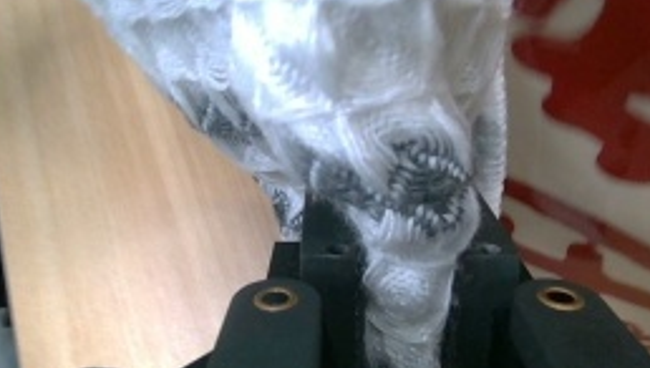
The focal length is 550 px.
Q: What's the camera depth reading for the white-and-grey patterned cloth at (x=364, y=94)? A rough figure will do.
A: around 7 cm
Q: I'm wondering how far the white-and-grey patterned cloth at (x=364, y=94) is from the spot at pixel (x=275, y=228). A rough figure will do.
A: around 13 cm
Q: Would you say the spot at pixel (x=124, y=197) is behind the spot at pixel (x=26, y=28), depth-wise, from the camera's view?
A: no
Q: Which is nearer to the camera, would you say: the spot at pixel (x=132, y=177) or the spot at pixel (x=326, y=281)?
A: the spot at pixel (x=326, y=281)
